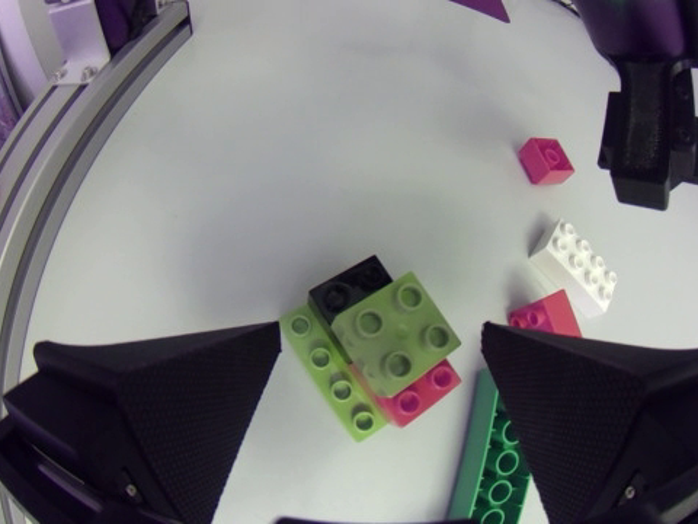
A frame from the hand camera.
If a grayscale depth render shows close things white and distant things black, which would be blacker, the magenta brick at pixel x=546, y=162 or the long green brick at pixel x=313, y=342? the magenta brick
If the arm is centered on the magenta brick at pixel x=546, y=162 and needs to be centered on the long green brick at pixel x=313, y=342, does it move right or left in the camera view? left
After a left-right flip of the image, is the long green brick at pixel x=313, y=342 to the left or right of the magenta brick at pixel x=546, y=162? right
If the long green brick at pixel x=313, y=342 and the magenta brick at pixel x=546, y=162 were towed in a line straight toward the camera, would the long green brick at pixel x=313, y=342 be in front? yes
